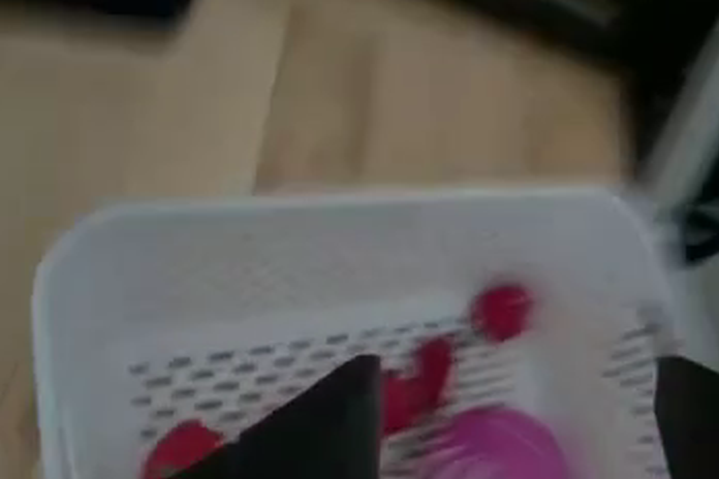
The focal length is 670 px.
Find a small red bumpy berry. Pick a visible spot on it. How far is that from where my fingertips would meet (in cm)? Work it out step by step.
Where the fingertips would meet: pixel (520, 393), depth ≈ 11.0 cm
Small red bumpy berry: pixel (503, 304), depth ≈ 26.9 cm
Forward = object depth - fingertip depth = 26.9 - 11.0 = 15.9 cm
Right of the fingertips ≈ 0.8 cm
Down from the fingertips ≈ -0.8 cm
Distance = √(forward² + right² + down²) = √(15.9² + 0.8² + (-0.8)²) = 15.9 cm
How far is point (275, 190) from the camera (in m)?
0.27
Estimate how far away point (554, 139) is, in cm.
34.8
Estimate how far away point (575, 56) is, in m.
0.38
